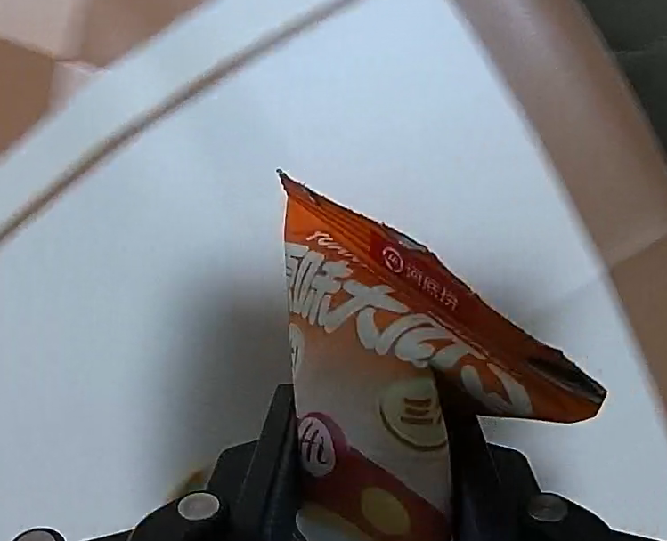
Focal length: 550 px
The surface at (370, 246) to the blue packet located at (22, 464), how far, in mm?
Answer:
not in frame
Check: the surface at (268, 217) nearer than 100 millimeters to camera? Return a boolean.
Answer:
false
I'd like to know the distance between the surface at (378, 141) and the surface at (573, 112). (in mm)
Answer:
about 53 millimeters
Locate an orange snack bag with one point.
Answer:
(402, 370)
